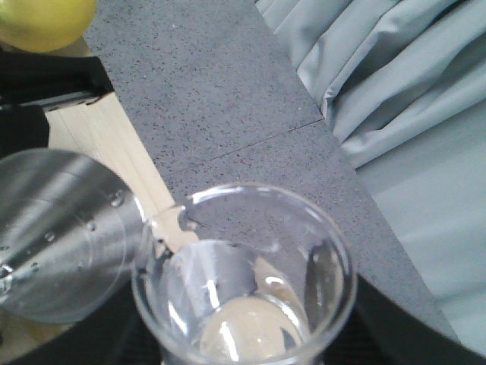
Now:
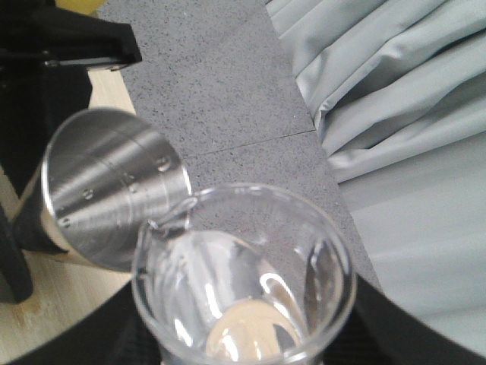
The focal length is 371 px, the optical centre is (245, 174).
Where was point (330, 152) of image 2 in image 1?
[342, 138]
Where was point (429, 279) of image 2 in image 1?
[464, 253]
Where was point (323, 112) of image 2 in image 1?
[328, 99]
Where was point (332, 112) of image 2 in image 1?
[339, 98]
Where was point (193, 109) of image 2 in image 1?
[193, 117]
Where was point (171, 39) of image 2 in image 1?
[162, 52]
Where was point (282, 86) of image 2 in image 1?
[283, 80]
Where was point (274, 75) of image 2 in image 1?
[273, 71]
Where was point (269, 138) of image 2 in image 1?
[275, 134]
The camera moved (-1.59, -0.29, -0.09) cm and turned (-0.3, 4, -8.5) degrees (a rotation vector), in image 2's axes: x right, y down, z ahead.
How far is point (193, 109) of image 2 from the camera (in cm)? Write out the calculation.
In image 1: (193, 117)
Lens distortion: small
With the camera's turn undone = (193, 117) rotated by (0.3, -4, 8.5) degrees = (176, 105)
Disparity in x = 176 − 193 = -17 px
Pixels from centre = 176 − 245 = -69 px
Depth = (focal length × move right − pixels from centre × move ahead) ÷ disparity = (371 × (-1.59) − (-69) × (-0.09)) ÷ (-17) = (-589.89 − 6.21) ÷ (-17) = -596.1 ÷ (-17) = 35.1 cm
